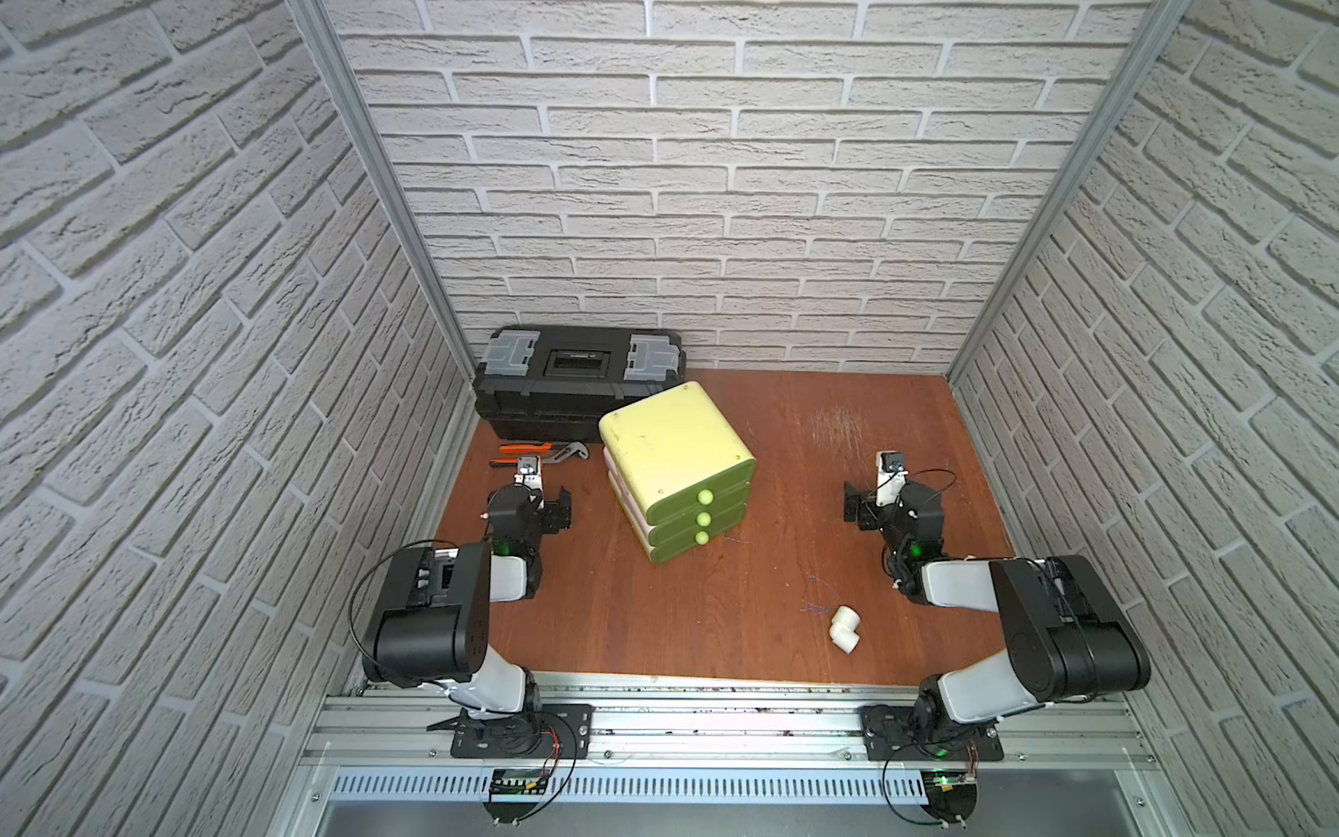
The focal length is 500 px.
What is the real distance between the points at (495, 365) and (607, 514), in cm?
37.0
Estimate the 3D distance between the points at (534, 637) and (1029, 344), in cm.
108.1
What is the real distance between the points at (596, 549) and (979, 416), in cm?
91.7
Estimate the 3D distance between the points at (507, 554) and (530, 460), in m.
0.160
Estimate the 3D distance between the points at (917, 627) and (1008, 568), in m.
0.425
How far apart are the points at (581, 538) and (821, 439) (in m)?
0.551
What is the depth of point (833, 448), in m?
1.095
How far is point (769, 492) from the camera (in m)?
1.038
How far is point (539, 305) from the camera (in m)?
1.125
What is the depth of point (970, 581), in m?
0.598
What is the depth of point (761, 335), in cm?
117.7
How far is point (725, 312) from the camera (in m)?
1.134
